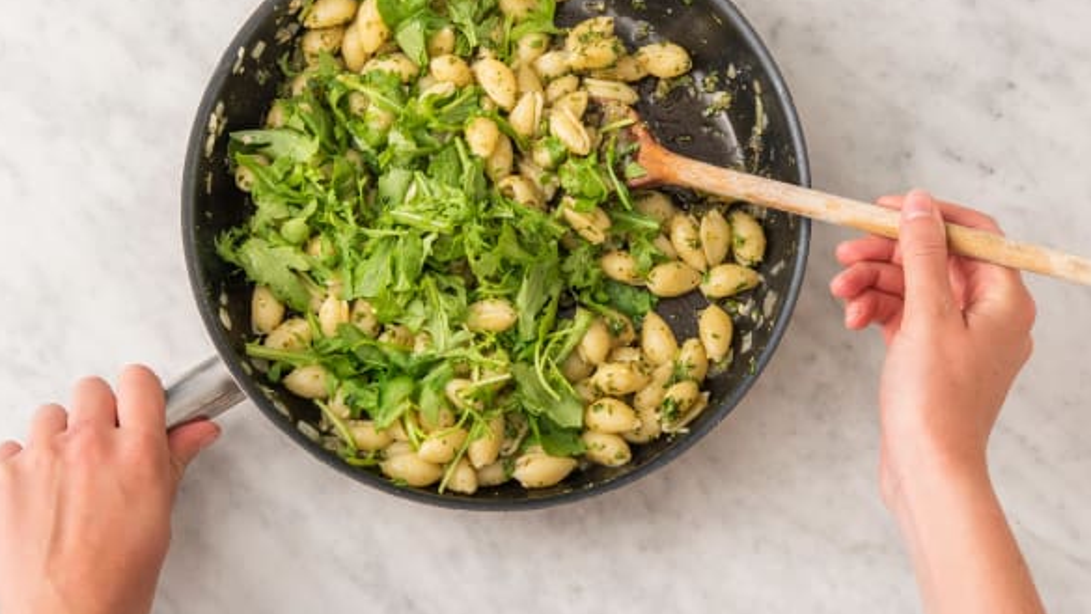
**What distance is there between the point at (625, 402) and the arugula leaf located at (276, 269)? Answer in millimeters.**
About 168 mm.

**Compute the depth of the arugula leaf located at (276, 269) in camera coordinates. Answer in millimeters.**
The camera is 893 mm from the arugula leaf located at (276, 269).

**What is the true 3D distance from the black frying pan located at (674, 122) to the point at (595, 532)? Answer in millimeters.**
~197 mm

